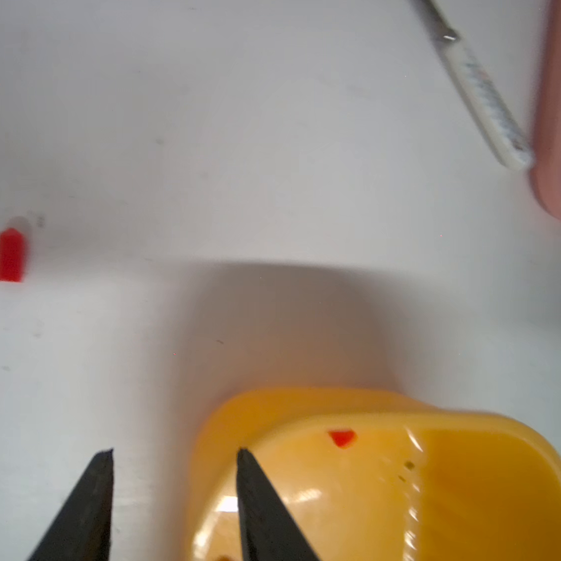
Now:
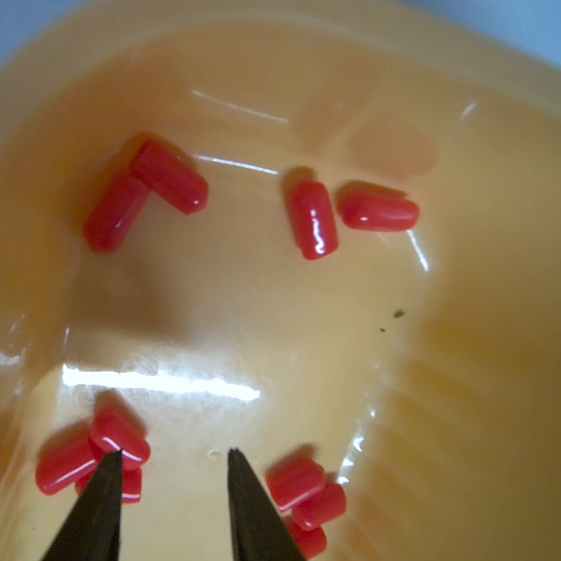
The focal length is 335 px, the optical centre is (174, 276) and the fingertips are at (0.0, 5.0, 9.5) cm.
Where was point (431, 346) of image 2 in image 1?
[434, 484]
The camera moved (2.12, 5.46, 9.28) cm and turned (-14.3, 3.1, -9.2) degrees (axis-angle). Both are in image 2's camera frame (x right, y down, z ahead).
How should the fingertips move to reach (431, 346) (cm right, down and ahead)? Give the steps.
Match in image 1: (434, 484)
Lens distortion: small
Without the rotation = (434, 484) rotated by (14.3, -3.1, 9.2) degrees = (354, 408)
Shift in x = 354 − 431 = -77 px
Pixels from centre = 354 − 174 = 180 px
Depth = (focal length × move right − pixels from centre × move ahead) / shift = (335 × 2.12 − 180 × 9.28) / (-77) = (710.2 − 1670.4) / (-77) = -960.2 / (-77) = 12.5 cm
Right of the camera = (x − centre x) × depth / focal length = (431 − 174) × 12.5 / 335 = 9.6 cm
Down from the camera = (y − centre y) × depth / focal length = (346 − 276) × 12.5 / 335 = 2.6 cm
From the fingertips = (right, down, depth) − fingertips = (9.6, 2.6, 12.5) − (0.0, 5.0, 9.5) = (9.6, -2.4, 3.0) cm
If I closed now, would that point be between the fingertips? no
